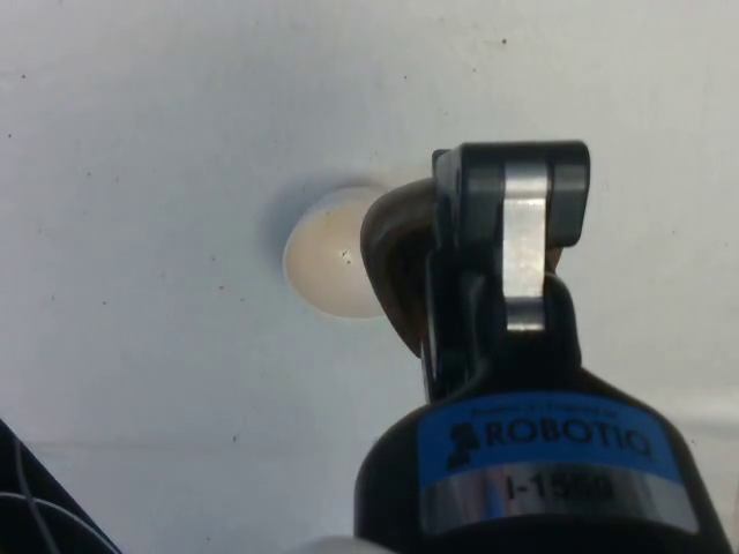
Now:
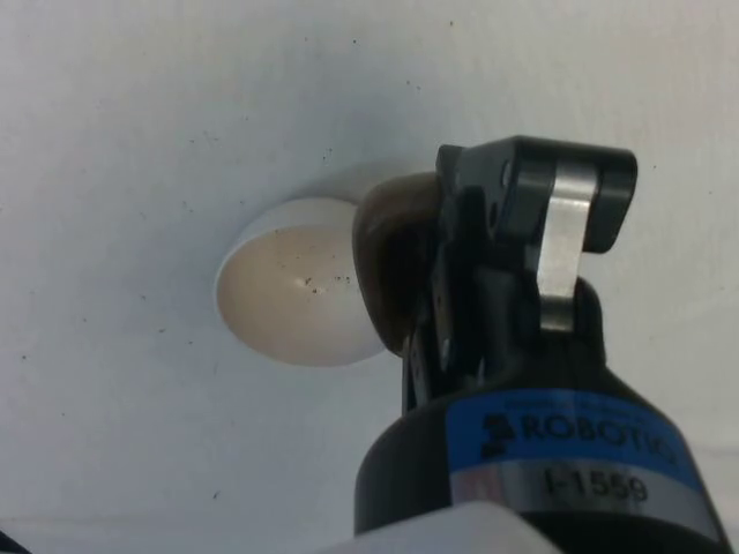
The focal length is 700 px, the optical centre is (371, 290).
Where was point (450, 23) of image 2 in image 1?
[475, 70]
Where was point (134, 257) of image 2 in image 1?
[214, 226]
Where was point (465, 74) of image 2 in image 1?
[482, 106]
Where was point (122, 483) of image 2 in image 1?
[161, 422]
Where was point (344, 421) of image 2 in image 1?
[354, 376]
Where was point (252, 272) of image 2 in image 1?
[307, 242]
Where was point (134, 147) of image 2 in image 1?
[233, 140]
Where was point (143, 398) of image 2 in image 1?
[195, 346]
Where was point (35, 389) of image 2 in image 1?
[108, 332]
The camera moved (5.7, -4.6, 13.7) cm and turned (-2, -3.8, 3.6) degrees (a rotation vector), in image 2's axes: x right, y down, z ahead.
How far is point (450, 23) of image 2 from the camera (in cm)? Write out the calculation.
In image 1: (475, 70)
Lens distortion: small
Corrected for the turn = (475, 70) rotated by (2, 3.8, -3.6) degrees = (509, 32)
Disparity in x = 509 - 450 = 59 px
Pixels from centre = 509 - 371 = 138 px
Depth = (focal length · move right - pixels from centre · move ahead) / disparity = (700 · 5.7 - 138 · 13.7) / 59 = (3990 - 1890.6) / 59 = 2099.4 / 59 = 35.6 cm
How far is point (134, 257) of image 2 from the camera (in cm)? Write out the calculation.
In image 1: (214, 226)
Lens distortion: small
Corrected for the turn = (214, 226) rotated by (2, 3.8, -3.6) degrees = (257, 211)
Disparity in x = 257 - 134 = 123 px
Pixels from centre = 257 - 371 = -114 px
Depth = (focal length · move right - pixels from centre · move ahead) / disparity = (700 · 5.7 - (-114) · 13.7) / 123 = (3990 - (-1561.8)) / 123 = 5551.8 / 123 = 45.1 cm
